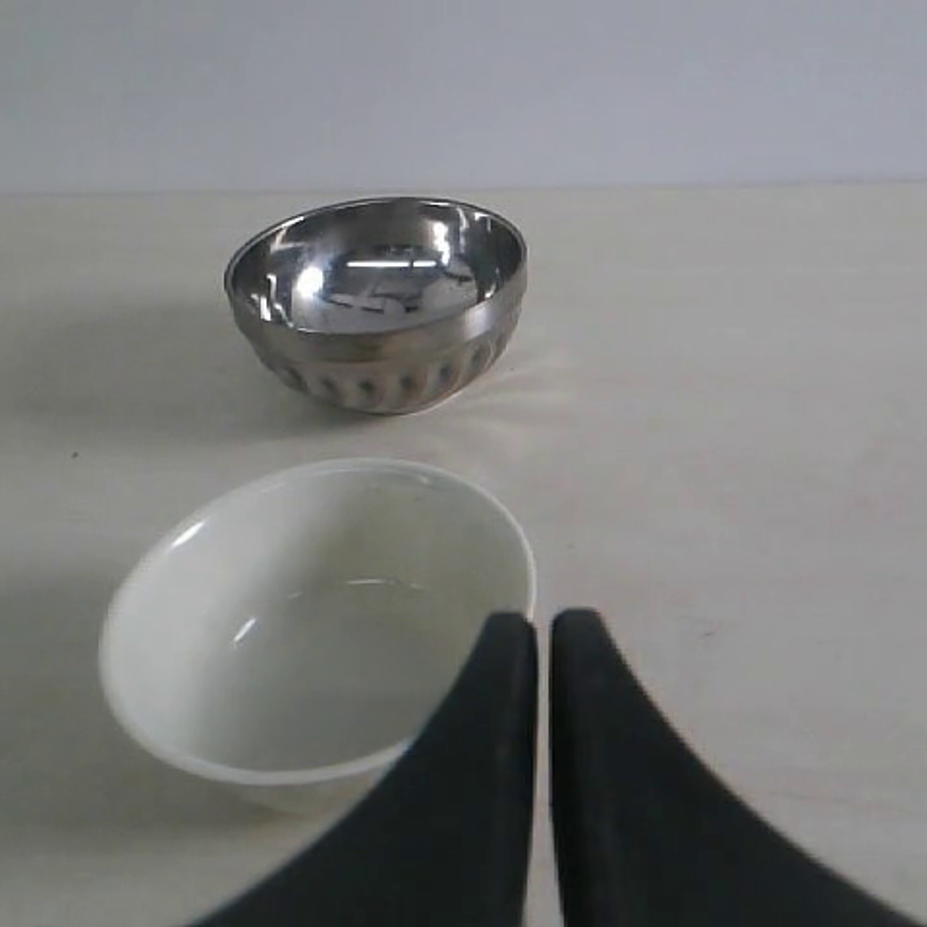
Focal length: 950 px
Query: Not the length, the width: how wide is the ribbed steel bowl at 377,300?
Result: 12.2cm
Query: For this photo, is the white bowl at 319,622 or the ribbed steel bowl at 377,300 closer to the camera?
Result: the white bowl
